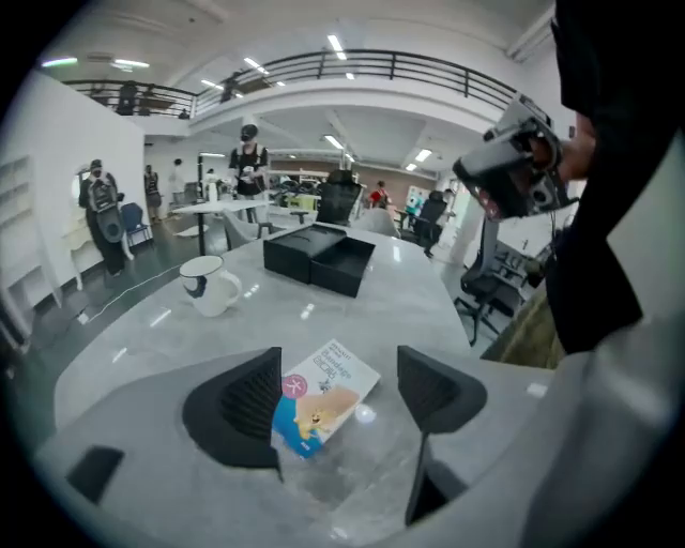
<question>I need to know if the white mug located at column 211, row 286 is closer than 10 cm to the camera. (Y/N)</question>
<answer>N</answer>
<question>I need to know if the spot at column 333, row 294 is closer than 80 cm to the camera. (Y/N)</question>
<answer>Y</answer>
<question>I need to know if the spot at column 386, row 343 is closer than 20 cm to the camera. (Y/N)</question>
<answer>N</answer>
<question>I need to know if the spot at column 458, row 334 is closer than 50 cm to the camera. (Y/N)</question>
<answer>Y</answer>
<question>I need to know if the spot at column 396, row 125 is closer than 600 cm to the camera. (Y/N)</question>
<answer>Y</answer>
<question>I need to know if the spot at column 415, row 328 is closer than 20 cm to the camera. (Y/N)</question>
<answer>N</answer>
